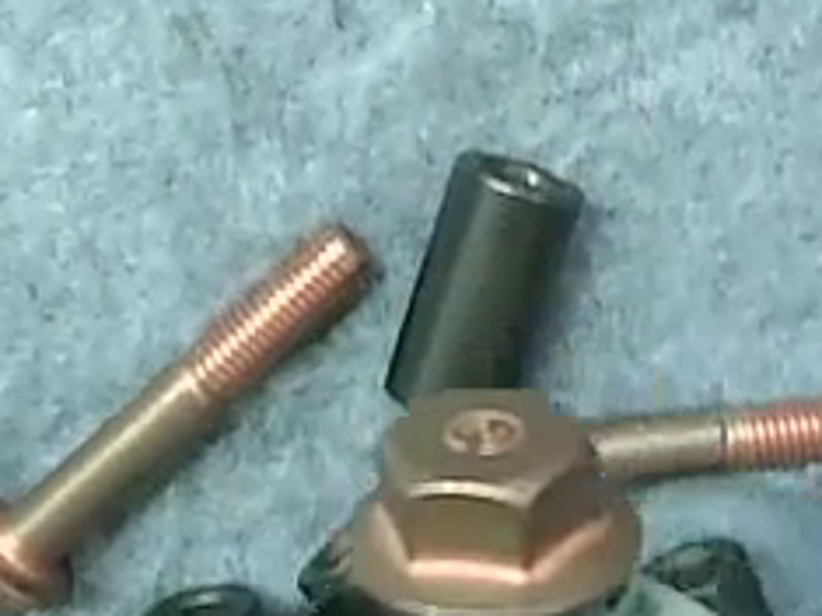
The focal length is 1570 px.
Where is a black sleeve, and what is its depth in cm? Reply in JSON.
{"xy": [480, 271], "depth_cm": 20.3}
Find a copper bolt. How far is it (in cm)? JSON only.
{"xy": [505, 516], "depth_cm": 10.4}
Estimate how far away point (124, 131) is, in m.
0.215
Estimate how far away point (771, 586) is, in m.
0.227
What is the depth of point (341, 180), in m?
0.215
